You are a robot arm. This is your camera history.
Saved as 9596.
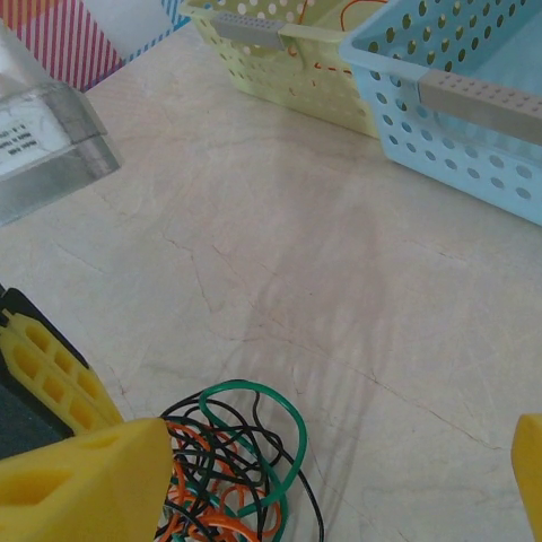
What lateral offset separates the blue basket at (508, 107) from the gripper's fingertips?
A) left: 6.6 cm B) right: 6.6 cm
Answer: B)
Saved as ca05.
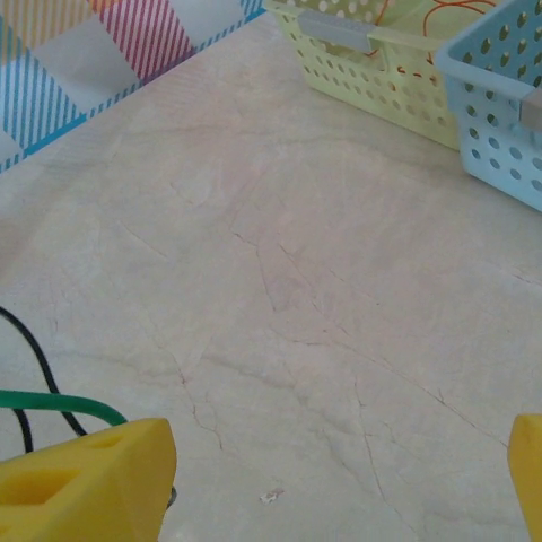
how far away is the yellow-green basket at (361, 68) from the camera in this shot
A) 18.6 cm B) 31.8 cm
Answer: B)
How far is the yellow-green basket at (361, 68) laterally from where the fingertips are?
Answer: Right: 1.8 cm
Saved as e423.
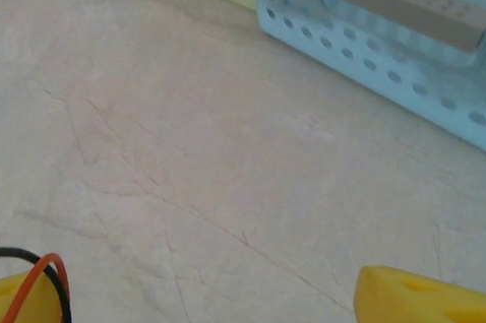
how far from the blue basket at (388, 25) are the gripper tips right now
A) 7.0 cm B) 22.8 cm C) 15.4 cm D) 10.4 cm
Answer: C)
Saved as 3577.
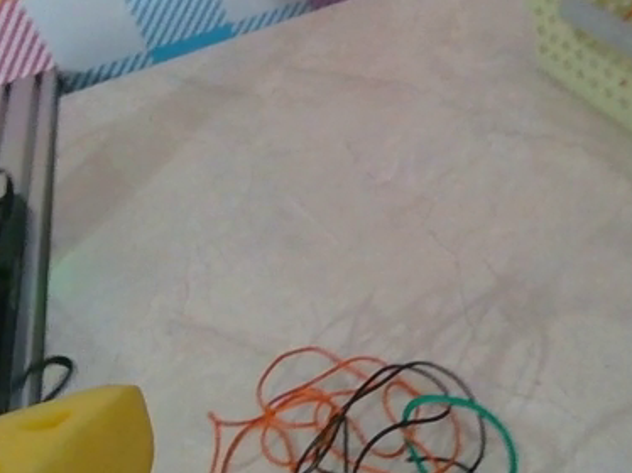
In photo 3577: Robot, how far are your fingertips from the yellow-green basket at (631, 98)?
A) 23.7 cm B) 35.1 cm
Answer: B)
